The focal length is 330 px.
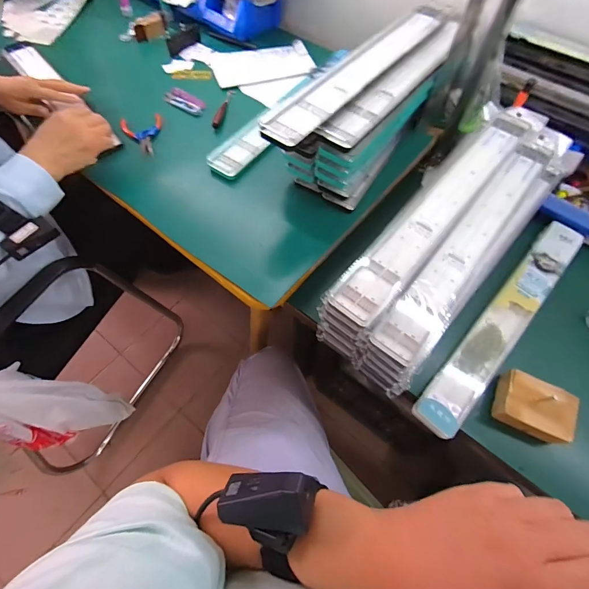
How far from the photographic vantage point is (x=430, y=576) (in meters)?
0.19

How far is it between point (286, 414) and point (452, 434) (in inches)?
10.07

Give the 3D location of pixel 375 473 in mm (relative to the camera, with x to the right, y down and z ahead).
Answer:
(254, 567, 1029)

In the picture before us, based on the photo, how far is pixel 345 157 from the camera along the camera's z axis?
463 millimetres

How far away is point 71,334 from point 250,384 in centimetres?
51.5

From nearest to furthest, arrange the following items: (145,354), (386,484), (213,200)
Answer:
(213,200) → (386,484) → (145,354)

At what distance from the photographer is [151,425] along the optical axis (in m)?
1.07

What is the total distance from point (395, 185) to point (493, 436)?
0.42m

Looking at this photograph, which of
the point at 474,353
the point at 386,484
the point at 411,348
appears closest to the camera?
the point at 411,348

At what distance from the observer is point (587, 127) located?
1.915ft

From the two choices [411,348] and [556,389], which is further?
[556,389]

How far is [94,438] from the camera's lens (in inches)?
42.09

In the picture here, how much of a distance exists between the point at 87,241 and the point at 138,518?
26.58 inches

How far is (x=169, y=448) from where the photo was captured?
1.05 metres

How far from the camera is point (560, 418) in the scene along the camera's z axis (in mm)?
428

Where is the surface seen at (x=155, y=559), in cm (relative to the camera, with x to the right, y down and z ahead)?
(-8.2, 15.7, 18.7)

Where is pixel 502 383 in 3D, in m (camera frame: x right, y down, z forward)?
(0.292, 0.125, 0.466)

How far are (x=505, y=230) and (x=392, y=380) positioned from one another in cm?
27.5

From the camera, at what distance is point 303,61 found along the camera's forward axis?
28.70 inches

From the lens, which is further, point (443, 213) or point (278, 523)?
point (443, 213)

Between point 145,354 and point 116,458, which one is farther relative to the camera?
point 145,354

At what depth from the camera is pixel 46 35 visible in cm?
80.3

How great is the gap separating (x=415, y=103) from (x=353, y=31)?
324 mm
